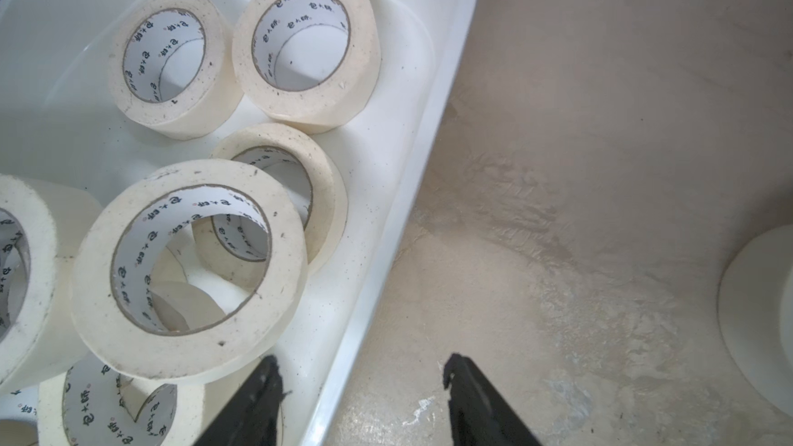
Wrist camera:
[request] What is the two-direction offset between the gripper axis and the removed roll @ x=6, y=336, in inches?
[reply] 7.3 to the left and 1.5 down
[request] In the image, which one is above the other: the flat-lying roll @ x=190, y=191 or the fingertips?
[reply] the flat-lying roll @ x=190, y=191
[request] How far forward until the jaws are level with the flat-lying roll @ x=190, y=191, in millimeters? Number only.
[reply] 105
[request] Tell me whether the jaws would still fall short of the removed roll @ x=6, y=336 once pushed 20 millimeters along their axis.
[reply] yes
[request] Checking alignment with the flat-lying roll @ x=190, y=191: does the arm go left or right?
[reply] left
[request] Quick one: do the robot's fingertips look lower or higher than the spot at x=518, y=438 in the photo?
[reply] higher
